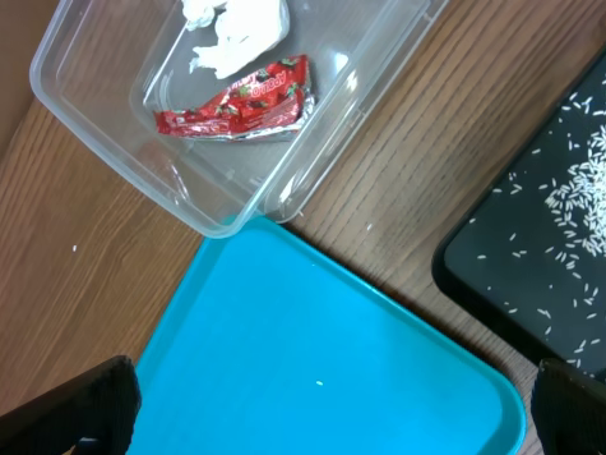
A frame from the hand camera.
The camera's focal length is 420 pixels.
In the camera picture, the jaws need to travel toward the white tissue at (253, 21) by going up.
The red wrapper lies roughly 271 millimeters from the fingertips.
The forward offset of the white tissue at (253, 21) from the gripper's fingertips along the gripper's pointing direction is 272 millimeters.
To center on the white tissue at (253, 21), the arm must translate left.
